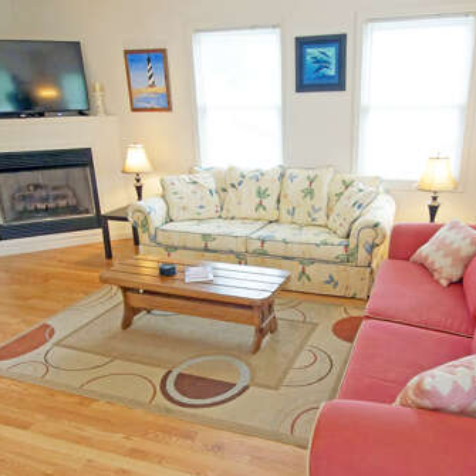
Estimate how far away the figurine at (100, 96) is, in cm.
467.8
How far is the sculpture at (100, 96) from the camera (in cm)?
467.8
